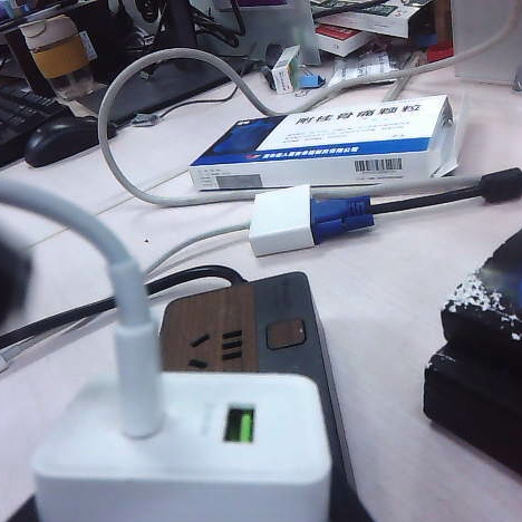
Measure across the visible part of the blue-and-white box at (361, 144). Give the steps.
Physical size ≈ 20.3 cm
Endpoints: (191, 164), (455, 134)
Size in the image = sqrt((455 - 191)^2 + (164 - 134)^2) = 266 px
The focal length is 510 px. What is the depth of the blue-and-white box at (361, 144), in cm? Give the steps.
Distance = focal length * physical size / size in the image = 510 * 20.3 / 266 = 38.9 cm
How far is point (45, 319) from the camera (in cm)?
30.0
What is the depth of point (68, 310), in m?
0.30
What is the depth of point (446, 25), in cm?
55.1
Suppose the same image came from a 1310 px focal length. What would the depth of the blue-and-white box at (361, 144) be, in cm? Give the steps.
Distance = focal length * physical size / size in the image = 1310 * 20.3 / 266 = 100.0 cm
